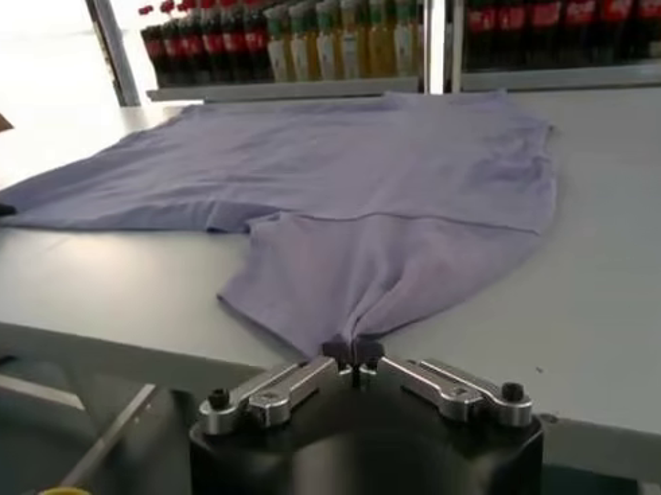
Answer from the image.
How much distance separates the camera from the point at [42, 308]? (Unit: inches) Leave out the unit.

12.5

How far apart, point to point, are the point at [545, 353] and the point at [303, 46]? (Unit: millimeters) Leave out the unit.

1194

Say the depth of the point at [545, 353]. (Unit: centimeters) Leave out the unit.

22.7

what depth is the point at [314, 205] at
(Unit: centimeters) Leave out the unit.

38.9

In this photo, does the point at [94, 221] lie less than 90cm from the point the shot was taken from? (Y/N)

Y

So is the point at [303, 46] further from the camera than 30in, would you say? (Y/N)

Y

